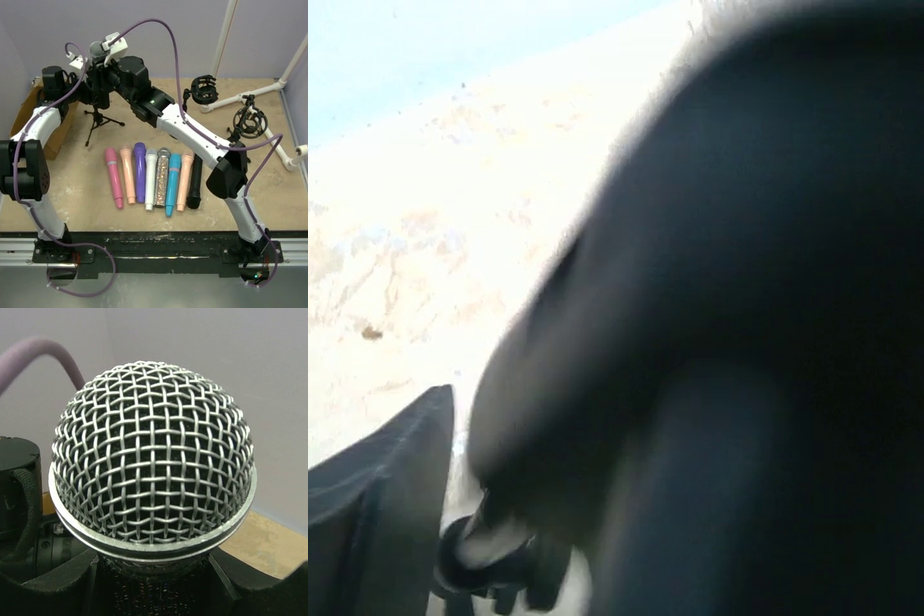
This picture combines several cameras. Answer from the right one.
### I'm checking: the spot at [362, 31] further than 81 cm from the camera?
nope

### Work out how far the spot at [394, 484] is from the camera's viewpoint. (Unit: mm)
around 80 mm

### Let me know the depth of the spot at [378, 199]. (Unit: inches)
around 14.1 in

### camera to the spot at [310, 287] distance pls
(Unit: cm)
around 32.1 cm

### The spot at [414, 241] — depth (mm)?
around 355 mm

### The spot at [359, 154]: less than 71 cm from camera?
yep

